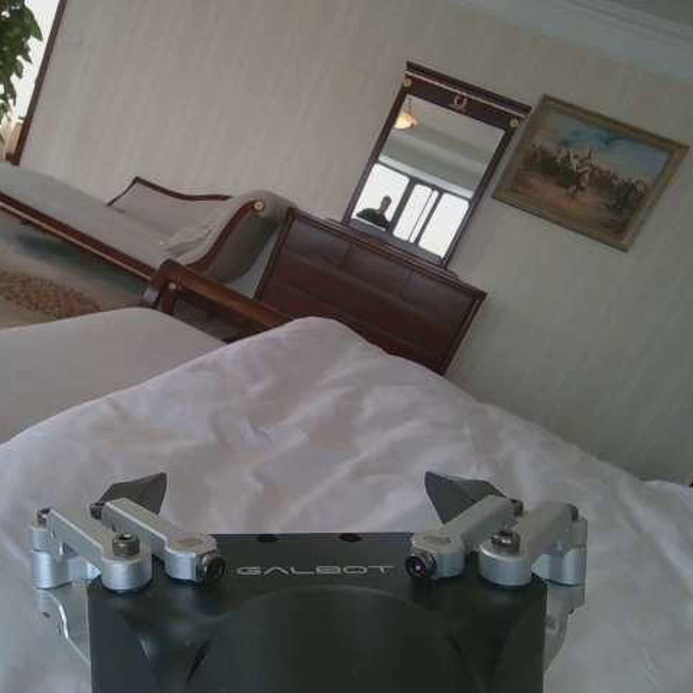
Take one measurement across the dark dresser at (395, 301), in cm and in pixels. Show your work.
True size ≈ 110.4 cm
Endpoints: (273, 253), (466, 330)
Size in pixels = sqrt((466 - 273)^2 + (330 - 253)^2) = 208 px
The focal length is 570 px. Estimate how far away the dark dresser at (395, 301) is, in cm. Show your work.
Distance = focal length * true size / size in pixels = 570 * 110.4 / 208 = 302.5 cm
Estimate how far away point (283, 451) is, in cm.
70.1
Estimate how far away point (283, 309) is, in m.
3.170
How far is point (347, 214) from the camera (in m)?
3.405
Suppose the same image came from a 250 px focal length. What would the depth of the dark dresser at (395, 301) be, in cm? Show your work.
Distance = focal length * true size / size in pixels = 250 * 110.4 / 208 = 132.7 cm
